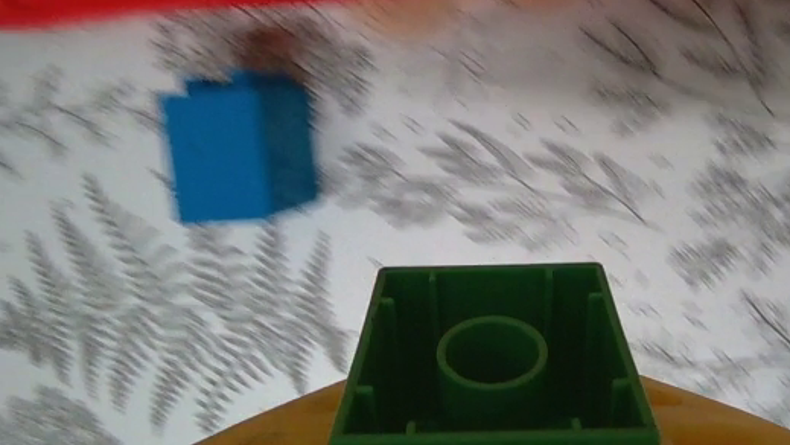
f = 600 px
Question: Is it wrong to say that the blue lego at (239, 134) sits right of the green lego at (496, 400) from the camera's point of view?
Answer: yes

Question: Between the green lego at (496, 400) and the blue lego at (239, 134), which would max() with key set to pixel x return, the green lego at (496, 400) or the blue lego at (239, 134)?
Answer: the green lego

